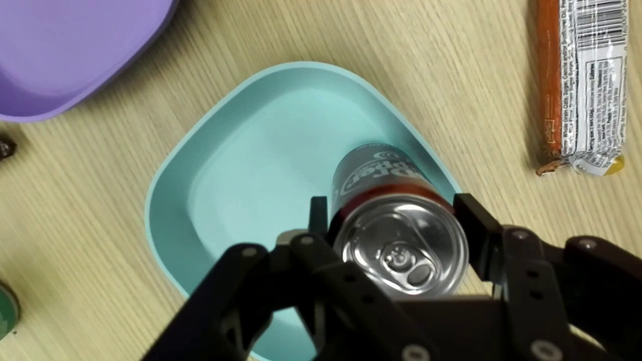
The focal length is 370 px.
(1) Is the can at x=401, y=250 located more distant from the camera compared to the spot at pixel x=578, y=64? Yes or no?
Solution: No.
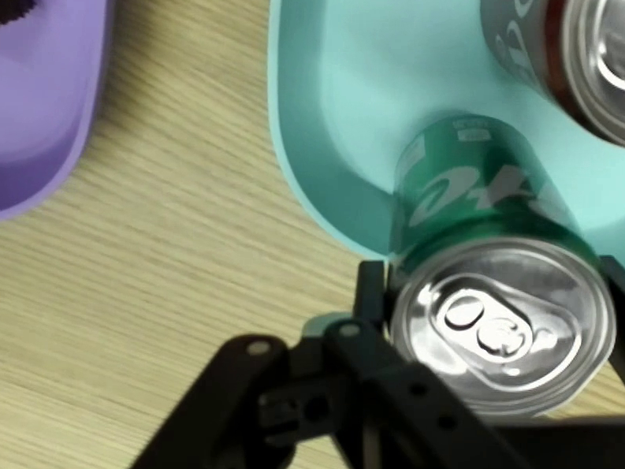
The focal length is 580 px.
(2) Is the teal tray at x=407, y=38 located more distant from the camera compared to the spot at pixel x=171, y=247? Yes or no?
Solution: No.
